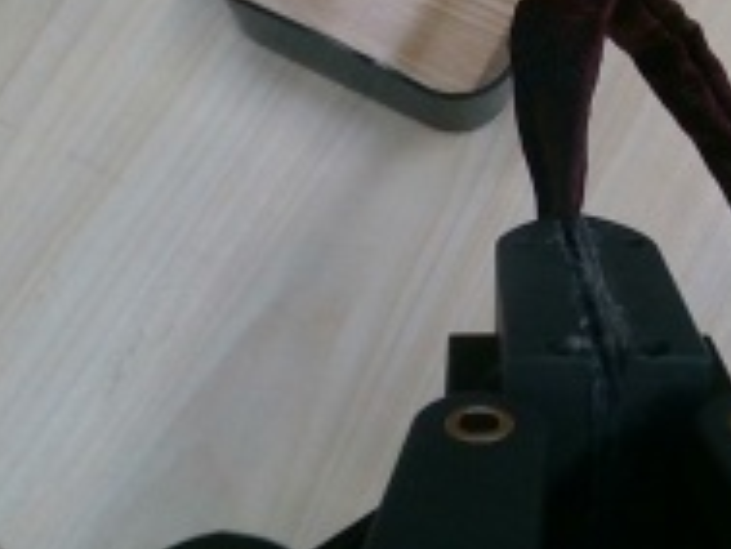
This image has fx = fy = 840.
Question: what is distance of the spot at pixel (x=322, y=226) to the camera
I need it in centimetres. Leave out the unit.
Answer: 26.0

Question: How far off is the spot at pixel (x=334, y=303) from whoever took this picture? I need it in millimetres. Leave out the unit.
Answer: 255

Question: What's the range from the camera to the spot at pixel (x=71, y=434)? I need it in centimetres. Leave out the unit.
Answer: 25.6

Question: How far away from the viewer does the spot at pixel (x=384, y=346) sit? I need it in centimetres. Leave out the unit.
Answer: 25.1

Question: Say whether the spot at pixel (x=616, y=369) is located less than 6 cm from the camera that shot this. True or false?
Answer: False

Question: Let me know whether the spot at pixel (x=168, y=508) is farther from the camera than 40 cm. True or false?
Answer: False

